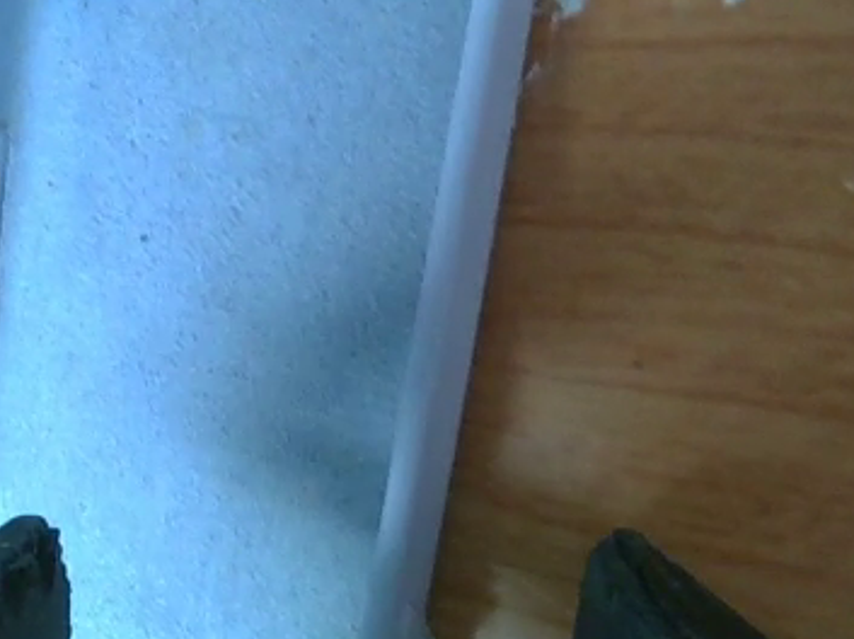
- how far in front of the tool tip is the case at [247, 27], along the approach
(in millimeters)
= 43
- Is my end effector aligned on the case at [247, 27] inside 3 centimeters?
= No.
